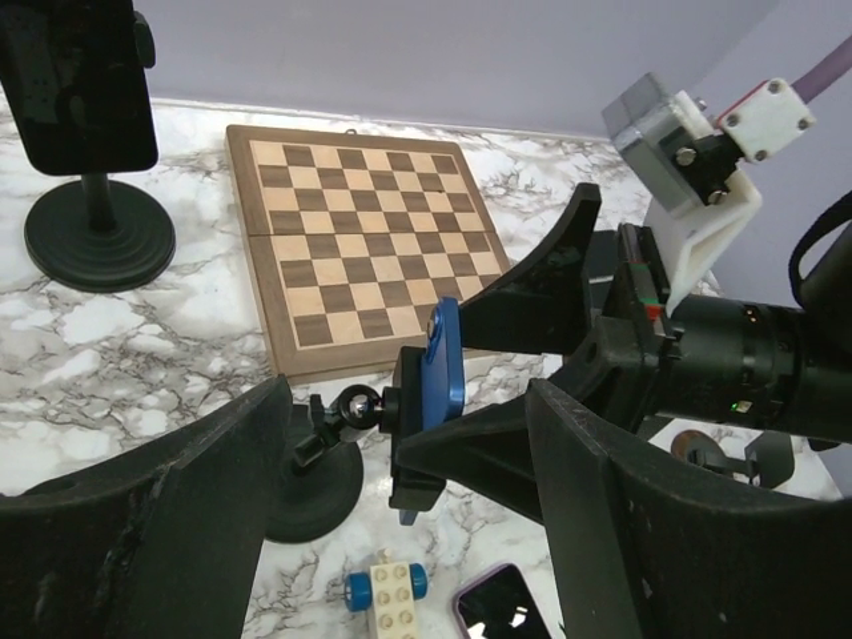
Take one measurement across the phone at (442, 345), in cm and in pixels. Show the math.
True span ≈ 6.1 cm
Edge pixels: (442, 298), (442, 422)
Span in pixels = 422 - 298 = 124 px
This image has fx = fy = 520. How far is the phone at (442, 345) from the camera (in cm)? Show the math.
Depth = focal length × true span / span in pixels = 520 × 6.1 / 124 = 25.6 cm
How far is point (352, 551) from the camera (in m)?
0.422
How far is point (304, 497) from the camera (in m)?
0.411
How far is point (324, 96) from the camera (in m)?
0.629
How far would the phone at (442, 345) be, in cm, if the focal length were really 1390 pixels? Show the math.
Depth = focal length × true span / span in pixels = 1390 × 6.1 / 124 = 68.4 cm
